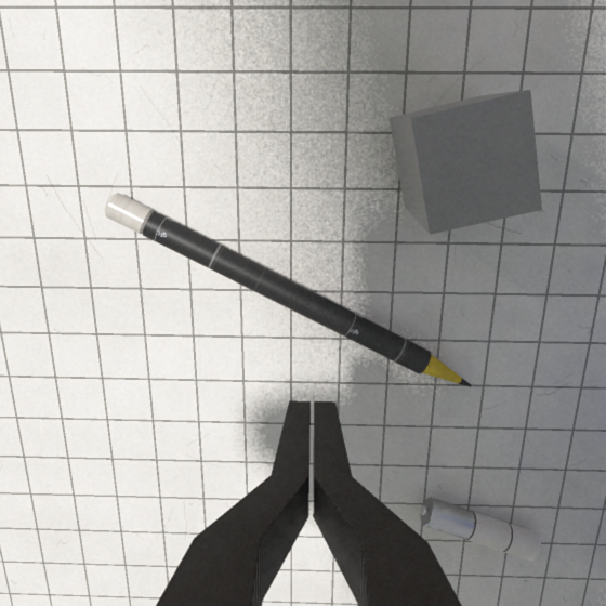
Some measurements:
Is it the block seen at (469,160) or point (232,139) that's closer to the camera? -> block seen at (469,160)
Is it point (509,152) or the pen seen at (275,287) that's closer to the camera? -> point (509,152)
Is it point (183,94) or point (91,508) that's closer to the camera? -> point (183,94)
